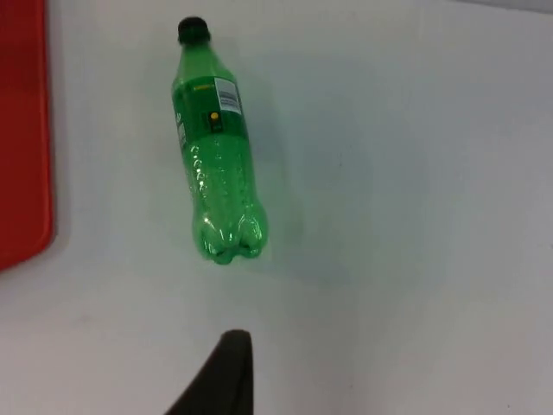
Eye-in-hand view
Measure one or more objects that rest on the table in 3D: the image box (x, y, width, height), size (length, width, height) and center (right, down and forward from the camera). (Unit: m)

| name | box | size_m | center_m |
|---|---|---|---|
| green plastic bottle | [172, 17, 96, 248] | [0.250, 0.059, 0.058] | [-0.058, -0.070, 0.479] |

